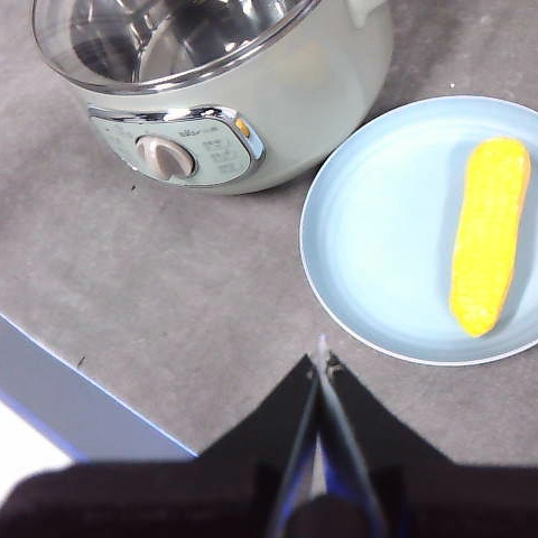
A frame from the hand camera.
[request] From this photo, how wide is the corn?
a. 0.016 m
b. 0.034 m
c. 0.008 m
[reply] b
[request] Could you estimate how far the corn is from the camera?
a. 0.324 m
b. 0.651 m
[reply] a
[request] Guess the length of the corn.
a. 0.224 m
b. 0.130 m
[reply] b
